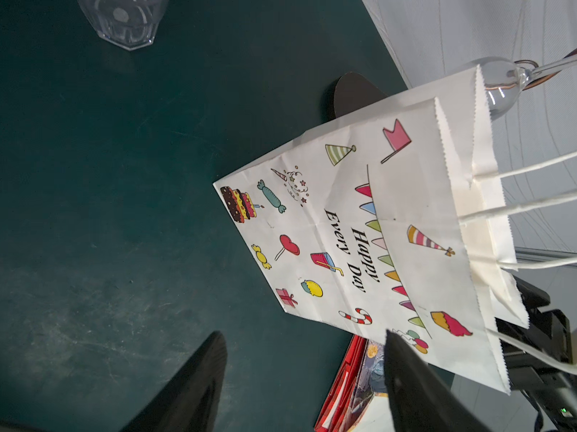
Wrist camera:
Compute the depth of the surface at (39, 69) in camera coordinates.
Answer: ~238 mm
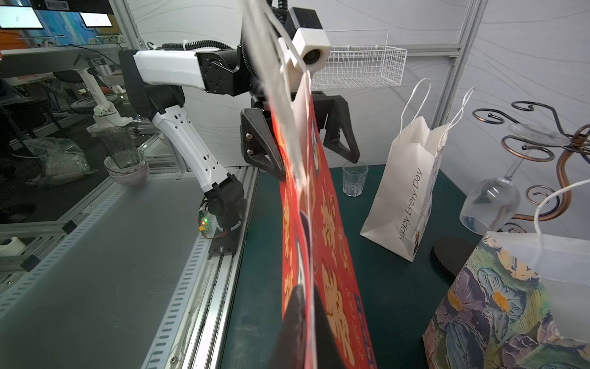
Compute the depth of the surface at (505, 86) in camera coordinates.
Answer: ~572 mm
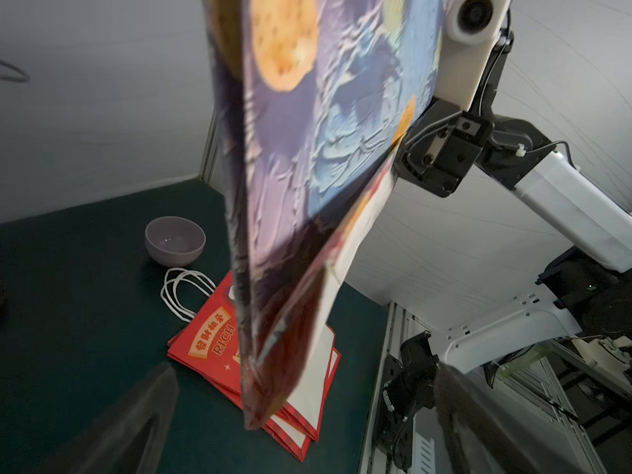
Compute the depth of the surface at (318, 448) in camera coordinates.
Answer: ~420 mm
